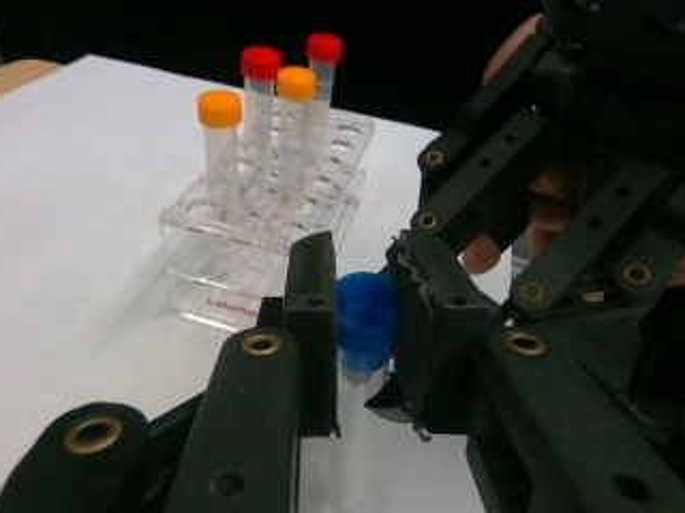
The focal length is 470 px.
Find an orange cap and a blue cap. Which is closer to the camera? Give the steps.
Orange cap: at (219, 101), depth ≈ 22.0 cm
Blue cap: at (367, 298), depth ≈ 10.0 cm
Depths: 10.0 < 22.0
Closer: blue cap
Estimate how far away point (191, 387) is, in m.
0.240
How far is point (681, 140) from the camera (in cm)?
11.0
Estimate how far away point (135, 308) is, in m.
0.276
